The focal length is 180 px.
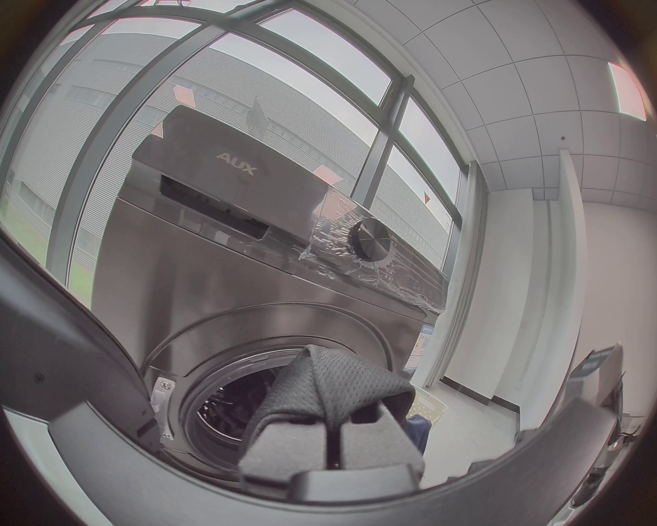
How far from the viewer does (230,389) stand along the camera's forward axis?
0.434 m

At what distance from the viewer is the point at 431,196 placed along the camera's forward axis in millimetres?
1611

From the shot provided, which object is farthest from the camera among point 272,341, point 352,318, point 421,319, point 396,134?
point 396,134

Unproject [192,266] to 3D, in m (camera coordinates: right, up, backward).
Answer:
(-0.133, -0.005, -0.148)

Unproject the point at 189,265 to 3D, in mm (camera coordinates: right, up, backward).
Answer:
(-135, -3, -147)

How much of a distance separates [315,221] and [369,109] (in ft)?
4.803

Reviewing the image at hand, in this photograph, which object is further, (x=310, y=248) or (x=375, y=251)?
(x=375, y=251)

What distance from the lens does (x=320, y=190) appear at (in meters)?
0.203

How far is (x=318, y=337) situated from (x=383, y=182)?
4.236 feet

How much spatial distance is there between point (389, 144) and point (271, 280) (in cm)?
133.8

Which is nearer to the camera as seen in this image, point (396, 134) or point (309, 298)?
point (309, 298)

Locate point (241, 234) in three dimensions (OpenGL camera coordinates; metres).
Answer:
(-0.087, 0.027, -0.166)

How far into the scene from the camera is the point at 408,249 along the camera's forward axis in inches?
11.38

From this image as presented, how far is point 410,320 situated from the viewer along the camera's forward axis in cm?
30.9

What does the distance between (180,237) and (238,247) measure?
59mm

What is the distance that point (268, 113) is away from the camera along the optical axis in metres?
0.824

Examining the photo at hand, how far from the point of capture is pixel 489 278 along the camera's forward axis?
1.818 m

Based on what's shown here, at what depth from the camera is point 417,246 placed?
154.1cm

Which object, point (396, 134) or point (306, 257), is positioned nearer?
point (306, 257)

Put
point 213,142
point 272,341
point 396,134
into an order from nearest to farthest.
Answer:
point 213,142
point 272,341
point 396,134

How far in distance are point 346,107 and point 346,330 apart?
1485 mm

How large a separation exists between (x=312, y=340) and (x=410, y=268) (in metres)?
0.199

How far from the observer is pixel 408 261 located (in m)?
0.286
